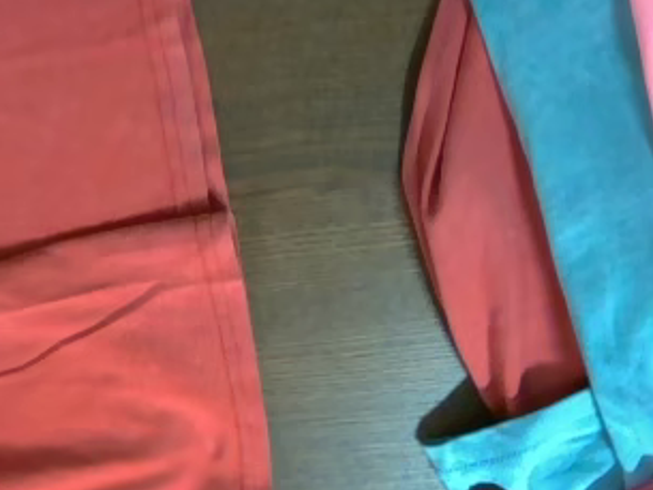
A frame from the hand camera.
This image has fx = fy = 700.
How far away does the spot at pixel (587, 133) sit from the point where this was shot?
[A] 116 millimeters
[B] 185 millimeters
[C] 474 millimeters
[D] 296 millimeters
[D] 296 millimeters

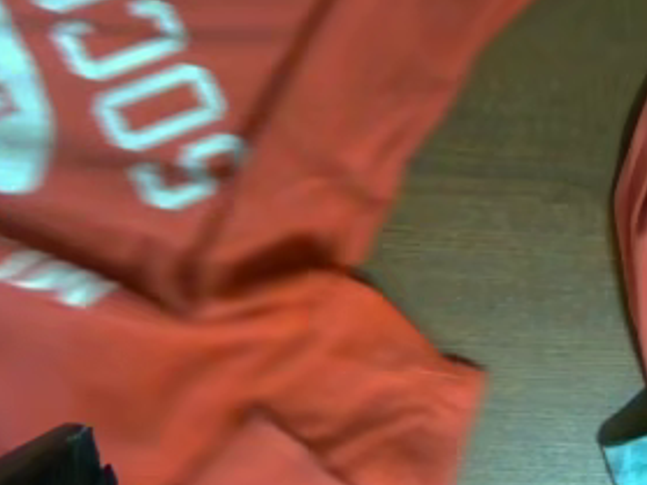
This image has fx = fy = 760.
How far away does the spot at pixel (1, 472) sit from the point where this was shot?
[A] 27 millimeters
[B] 85 millimeters
[C] 48 millimeters
[D] 152 millimeters
[B] 85 millimeters

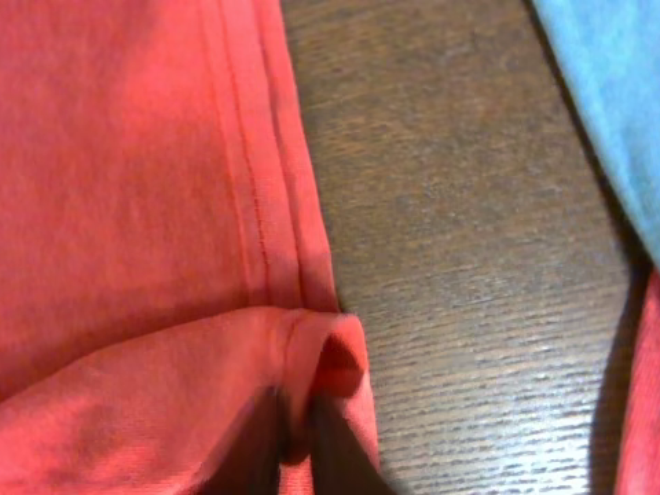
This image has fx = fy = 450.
How far away does the spot at pixel (543, 270) sit from the point where this was shot?
[A] 63 millimeters
[B] 122 millimeters
[B] 122 millimeters

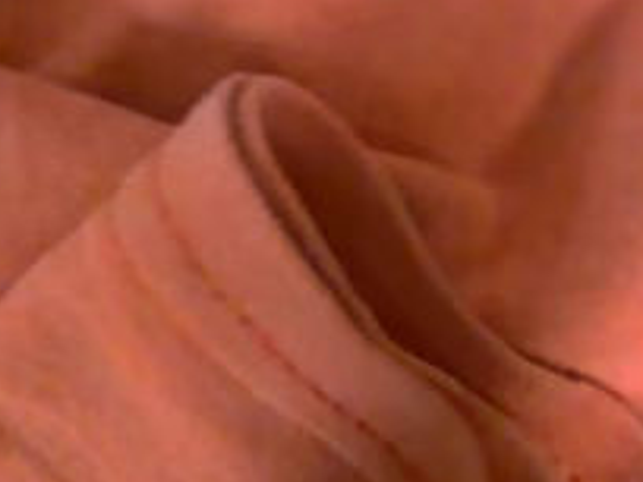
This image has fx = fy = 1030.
How far away does the spot at pixel (433, 133) sit from the point where this was shot?
[A] 99 millimeters
[B] 189 millimeters
[A] 99 millimeters

